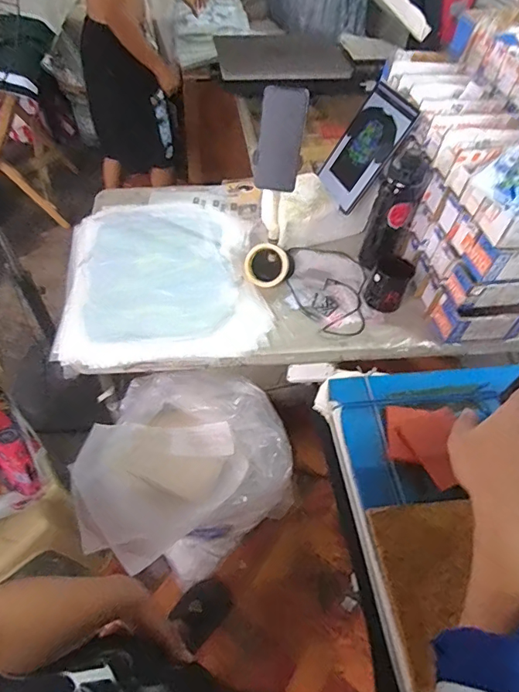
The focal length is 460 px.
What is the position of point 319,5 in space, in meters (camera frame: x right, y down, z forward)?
(0.293, -1.661, 2.215)

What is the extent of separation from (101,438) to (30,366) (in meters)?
0.921

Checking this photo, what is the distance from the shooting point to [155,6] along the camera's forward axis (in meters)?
2.347

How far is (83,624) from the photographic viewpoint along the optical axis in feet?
1.625

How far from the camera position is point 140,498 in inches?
41.60

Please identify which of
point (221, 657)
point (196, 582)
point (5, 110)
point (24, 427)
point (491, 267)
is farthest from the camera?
point (5, 110)

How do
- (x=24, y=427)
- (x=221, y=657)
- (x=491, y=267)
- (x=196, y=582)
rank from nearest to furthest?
1. (x=491, y=267)
2. (x=24, y=427)
3. (x=221, y=657)
4. (x=196, y=582)

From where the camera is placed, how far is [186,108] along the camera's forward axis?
2427mm

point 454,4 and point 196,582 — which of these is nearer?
point 196,582

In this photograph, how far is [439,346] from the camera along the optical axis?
0.966 m

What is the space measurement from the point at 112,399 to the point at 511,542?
0.963 meters

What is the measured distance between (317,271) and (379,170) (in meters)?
0.261

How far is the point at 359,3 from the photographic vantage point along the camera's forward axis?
2234mm

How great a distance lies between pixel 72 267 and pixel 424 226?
2.705 ft

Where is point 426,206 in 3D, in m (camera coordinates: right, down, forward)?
(0.361, -0.303, 0.997)

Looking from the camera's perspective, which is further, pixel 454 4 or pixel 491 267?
pixel 454 4

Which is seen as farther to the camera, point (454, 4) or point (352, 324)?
point (454, 4)

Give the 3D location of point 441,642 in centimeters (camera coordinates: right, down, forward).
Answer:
(12.2, 19.9, 31.4)

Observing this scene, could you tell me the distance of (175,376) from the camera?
124.6 cm

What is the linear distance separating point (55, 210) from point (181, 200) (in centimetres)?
167.4

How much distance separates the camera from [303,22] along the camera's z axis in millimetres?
2341

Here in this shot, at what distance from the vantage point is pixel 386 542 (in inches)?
20.15

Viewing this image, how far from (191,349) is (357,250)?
1.675ft
